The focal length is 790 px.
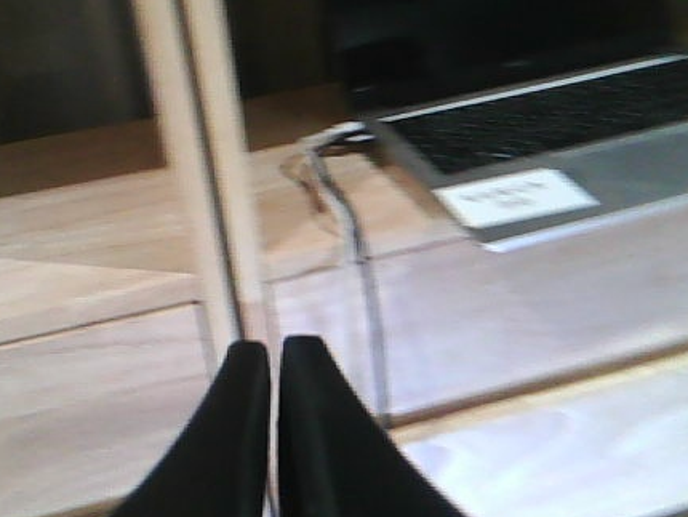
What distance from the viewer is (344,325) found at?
0.531 metres

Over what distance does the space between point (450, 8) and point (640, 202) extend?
0.851 ft

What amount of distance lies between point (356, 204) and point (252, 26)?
35.8cm

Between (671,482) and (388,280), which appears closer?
(388,280)

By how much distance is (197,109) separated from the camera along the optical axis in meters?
0.433

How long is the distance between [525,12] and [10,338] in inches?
19.35

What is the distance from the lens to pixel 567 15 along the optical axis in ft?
2.272

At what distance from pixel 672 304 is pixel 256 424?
585 mm

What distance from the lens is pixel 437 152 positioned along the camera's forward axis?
57.2 centimetres

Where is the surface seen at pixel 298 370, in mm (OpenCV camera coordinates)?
(-6, 15, 104)

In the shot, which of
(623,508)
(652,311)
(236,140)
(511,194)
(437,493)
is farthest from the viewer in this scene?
(623,508)

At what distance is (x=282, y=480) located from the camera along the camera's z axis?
0.106m

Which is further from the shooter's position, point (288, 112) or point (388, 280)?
point (288, 112)

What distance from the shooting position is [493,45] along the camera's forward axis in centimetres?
67.8

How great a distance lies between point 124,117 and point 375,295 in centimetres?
38.6

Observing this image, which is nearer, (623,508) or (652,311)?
(652,311)

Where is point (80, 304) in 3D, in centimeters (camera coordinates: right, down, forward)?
(-15.6, 2.8, 46.1)

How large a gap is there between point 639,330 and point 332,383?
56.6cm

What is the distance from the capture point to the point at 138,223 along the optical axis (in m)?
0.537

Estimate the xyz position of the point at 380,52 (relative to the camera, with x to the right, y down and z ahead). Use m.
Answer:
(0.030, -0.173, 0.656)

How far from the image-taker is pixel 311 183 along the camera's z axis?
574 millimetres

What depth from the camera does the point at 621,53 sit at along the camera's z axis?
2.308ft

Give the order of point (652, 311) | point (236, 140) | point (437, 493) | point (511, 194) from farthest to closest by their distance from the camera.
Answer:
point (652, 311) > point (511, 194) > point (236, 140) > point (437, 493)
